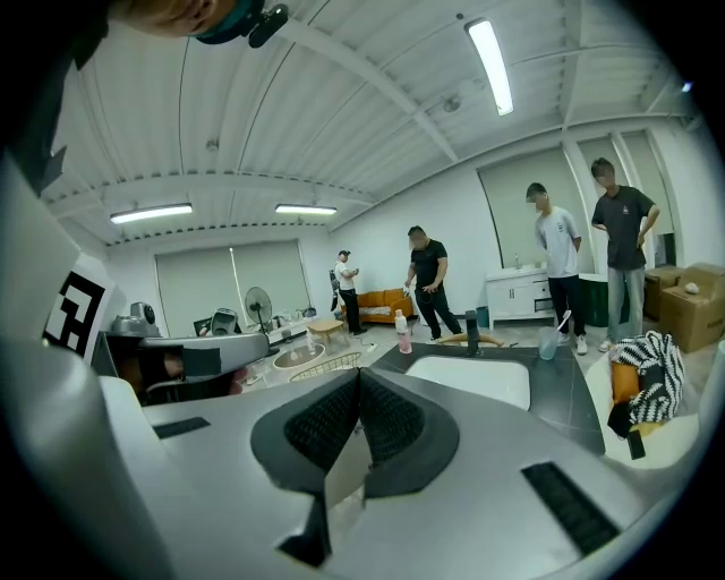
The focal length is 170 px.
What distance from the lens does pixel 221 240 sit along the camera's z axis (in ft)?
10.174

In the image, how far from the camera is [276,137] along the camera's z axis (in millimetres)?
1369

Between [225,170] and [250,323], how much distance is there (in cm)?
313.2

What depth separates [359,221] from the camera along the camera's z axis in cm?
405.8

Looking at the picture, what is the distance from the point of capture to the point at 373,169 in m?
2.465

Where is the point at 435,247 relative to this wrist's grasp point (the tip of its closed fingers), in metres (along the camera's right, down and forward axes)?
(0.858, -0.519, 1.797)

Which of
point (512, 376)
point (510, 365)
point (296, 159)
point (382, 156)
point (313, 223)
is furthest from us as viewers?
point (313, 223)

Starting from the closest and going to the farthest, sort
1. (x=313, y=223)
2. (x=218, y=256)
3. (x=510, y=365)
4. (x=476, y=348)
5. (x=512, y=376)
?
1. (x=512, y=376)
2. (x=510, y=365)
3. (x=476, y=348)
4. (x=218, y=256)
5. (x=313, y=223)

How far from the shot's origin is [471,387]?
440 millimetres

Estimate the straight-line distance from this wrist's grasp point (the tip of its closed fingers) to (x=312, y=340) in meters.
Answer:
1.821

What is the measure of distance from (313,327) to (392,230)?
2503mm

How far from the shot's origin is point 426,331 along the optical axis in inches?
107.82

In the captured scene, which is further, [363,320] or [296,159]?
[363,320]

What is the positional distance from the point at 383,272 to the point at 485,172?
278.0 cm

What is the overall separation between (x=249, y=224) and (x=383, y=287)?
3.412 m

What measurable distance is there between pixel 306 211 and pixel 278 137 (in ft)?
4.558

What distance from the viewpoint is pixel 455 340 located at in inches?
36.96

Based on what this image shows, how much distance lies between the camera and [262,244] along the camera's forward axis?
3766mm

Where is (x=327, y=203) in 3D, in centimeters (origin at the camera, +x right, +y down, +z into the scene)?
(-76.6, -180.0, 341.9)

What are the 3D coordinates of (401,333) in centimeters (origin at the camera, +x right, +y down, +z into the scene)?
(17.8, 21.9, 77.1)

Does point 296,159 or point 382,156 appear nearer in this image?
point 296,159

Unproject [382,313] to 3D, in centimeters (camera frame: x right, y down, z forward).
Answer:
(36.5, 51.3, 327.9)

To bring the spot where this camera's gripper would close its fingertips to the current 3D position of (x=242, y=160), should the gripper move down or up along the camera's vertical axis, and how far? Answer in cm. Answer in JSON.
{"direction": "up", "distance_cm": 155.8}

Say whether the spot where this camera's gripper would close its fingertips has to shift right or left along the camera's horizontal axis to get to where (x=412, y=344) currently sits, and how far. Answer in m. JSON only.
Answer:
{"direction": "right", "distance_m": 0.261}

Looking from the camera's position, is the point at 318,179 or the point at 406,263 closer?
the point at 318,179

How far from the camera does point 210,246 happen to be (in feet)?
9.563

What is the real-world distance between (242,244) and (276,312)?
1829 mm
